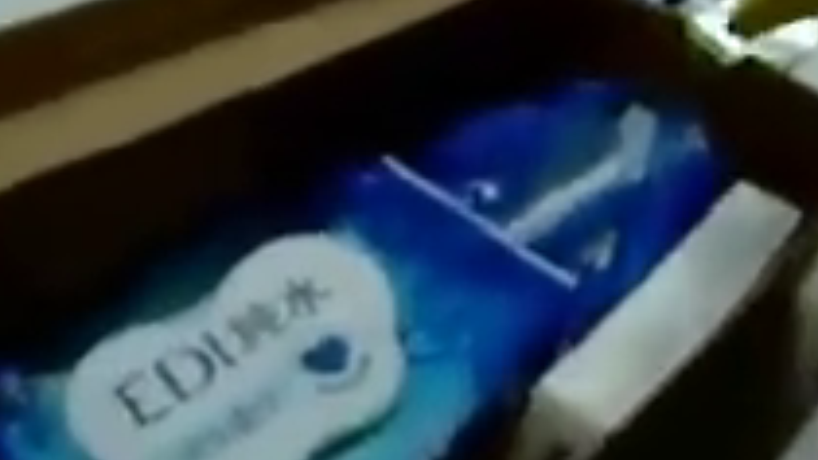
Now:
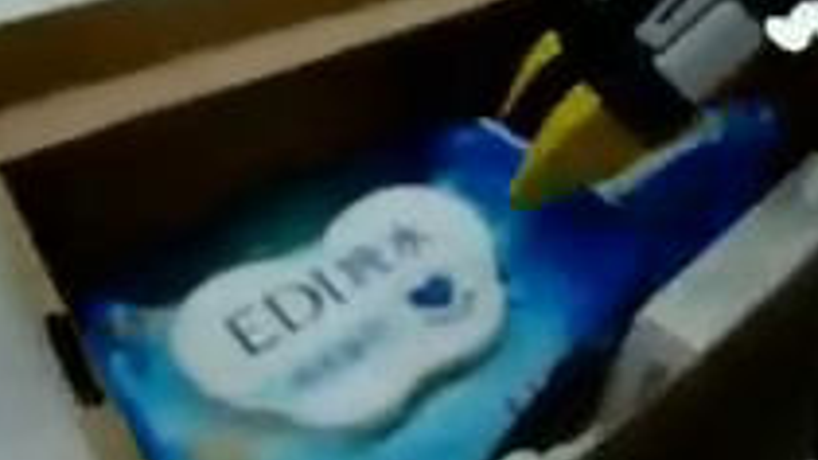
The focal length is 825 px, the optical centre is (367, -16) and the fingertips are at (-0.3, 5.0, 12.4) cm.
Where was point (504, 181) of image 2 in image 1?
[407, 226]
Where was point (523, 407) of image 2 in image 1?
out of view
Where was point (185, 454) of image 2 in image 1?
out of view
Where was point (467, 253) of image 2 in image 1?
[365, 309]
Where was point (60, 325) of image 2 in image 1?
out of view
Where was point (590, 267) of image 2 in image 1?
[496, 320]
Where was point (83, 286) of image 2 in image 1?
out of view
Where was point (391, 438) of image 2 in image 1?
out of view
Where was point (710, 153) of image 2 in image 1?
[630, 188]
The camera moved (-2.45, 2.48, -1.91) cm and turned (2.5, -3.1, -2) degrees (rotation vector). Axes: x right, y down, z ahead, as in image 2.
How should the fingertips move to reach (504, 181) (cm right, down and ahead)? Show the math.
Same point in image 1: (407, 226)
Lens distortion: small
Corrected for the turn = (407, 226) rotated by (-2.5, 3.1, 2) degrees = (444, 269)
Disparity in y = 269 - 181 = 88 px
Pixels from centre = 269 - (-16) = 285 px
Depth = (focal length × move down - pixels from centre × move ahead) / disparity = (825 × 2.48 - 285 × (-1.91)) / 88 = (2046 - (-544.35)) / 88 = 2590.35 / 88 = 29.4 cm
Right of the camera ≈ 5.0 cm
Down from the camera ≈ 7.2 cm
Offset = (right, down, depth) - fingertips = (5.0, 7.2, 29.4) - (-0.3, 5.0, 12.4) = (5.3, 2.2, 17.0) cm
Would closing now pinch that exact spot? no
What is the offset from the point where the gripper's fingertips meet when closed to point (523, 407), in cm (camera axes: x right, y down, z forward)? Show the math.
Same point in image 1: out of view, so can't triangulate
Estimated depth ≈ 21.6 cm
Right of the camera ≈ 4.6 cm
Down from the camera ≈ 12.4 cm
Offset = (right, down, depth) - fingertips = (4.6, 12.4, 21.6) - (-0.3, 5.0, 12.4) = (4.9, 7.4, 9.2) cm
Would closing now pinch that exact spot? no
